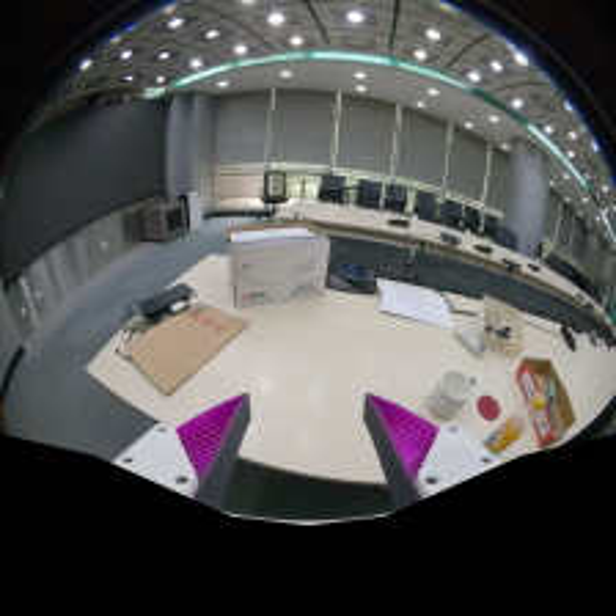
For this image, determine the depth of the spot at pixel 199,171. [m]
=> 3.96 meters.
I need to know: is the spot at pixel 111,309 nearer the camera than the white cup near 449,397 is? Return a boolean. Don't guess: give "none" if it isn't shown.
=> False
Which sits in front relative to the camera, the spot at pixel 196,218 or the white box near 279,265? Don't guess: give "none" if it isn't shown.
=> The white box near 279,265.
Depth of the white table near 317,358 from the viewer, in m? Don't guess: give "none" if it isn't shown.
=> 0.63 meters.
